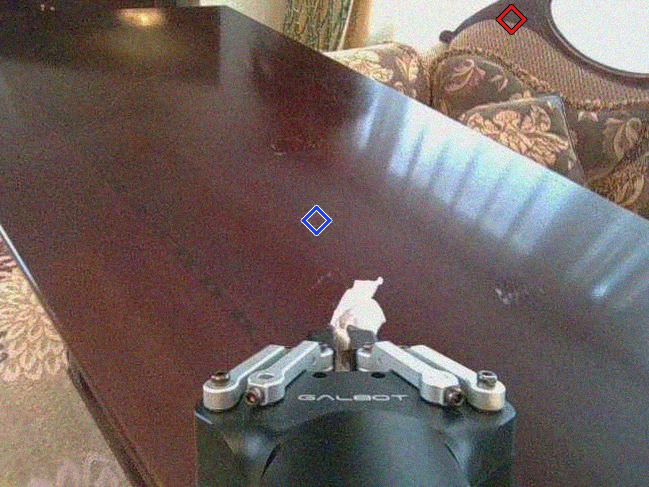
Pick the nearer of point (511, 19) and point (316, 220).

point (316, 220)

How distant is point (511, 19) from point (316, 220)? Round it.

approximately 155cm

